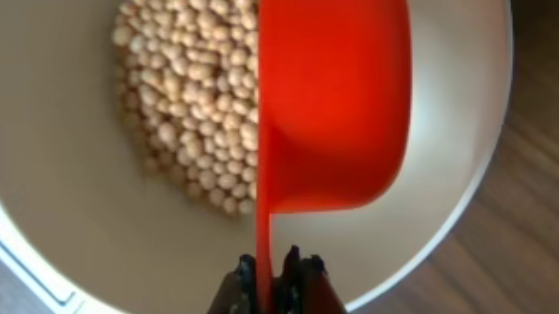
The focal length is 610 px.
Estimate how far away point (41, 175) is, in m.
0.204
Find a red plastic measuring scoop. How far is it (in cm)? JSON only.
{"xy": [335, 43], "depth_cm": 9.5}
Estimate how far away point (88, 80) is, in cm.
23.4
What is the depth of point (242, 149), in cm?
23.1
